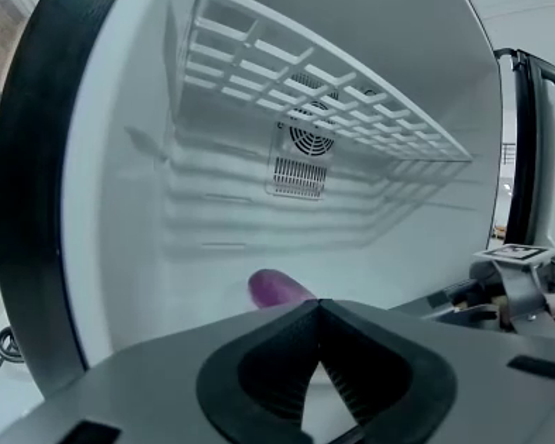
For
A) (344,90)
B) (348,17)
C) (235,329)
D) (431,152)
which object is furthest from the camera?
(431,152)

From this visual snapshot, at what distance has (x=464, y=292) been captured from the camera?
0.14 m

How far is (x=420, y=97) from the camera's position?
280 mm

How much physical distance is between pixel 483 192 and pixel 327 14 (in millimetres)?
318

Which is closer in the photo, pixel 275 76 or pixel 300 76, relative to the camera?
pixel 275 76

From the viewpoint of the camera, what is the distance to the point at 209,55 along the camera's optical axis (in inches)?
4.57

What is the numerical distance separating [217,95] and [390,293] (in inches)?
16.11

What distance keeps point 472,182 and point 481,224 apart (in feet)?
0.21

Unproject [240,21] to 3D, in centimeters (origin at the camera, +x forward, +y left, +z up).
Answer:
(19.0, 5.4, 23.2)

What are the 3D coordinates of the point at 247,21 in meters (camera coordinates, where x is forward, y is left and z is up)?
(0.193, 0.046, 0.235)

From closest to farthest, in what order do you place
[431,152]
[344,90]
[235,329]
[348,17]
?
[235,329] < [344,90] < [348,17] < [431,152]

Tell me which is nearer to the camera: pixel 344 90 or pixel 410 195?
pixel 344 90

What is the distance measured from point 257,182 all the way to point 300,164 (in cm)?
7.1

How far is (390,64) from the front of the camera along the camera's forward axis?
24.3cm

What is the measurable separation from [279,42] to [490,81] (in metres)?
0.32

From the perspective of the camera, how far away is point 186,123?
21.8 centimetres

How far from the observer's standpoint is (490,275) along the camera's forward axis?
5.06 inches

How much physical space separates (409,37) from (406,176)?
8.84 inches

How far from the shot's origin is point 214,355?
0.07 m

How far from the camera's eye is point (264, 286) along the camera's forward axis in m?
0.25

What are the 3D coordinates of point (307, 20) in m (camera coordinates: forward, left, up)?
(0.193, -0.028, 0.246)

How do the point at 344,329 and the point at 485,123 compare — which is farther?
the point at 485,123

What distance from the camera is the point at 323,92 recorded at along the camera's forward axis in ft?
0.48
